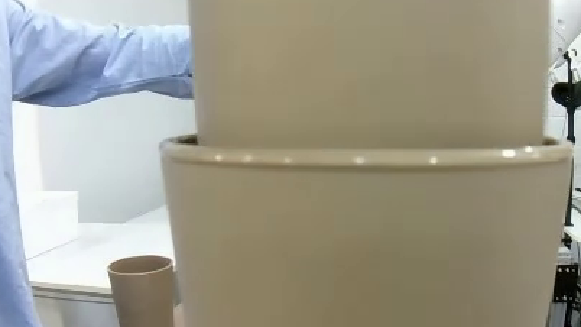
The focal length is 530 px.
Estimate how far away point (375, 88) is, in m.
0.067
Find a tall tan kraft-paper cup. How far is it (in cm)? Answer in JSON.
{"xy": [142, 279], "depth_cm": 62.8}
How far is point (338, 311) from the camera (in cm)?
7.2
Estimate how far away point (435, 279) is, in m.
0.070
